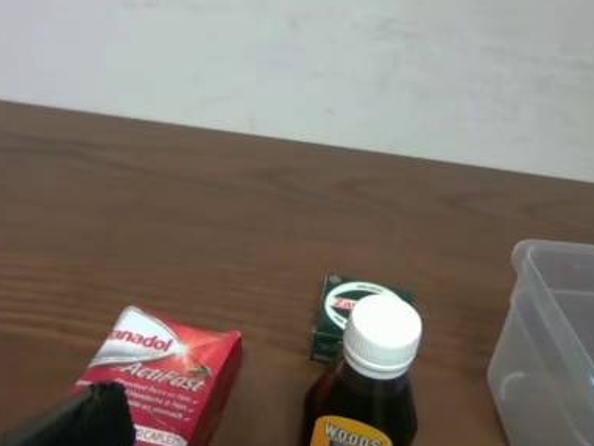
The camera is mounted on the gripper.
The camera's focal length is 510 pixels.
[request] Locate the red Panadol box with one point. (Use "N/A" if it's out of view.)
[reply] (161, 401)
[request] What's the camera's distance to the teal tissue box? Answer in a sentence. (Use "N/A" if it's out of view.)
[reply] N/A
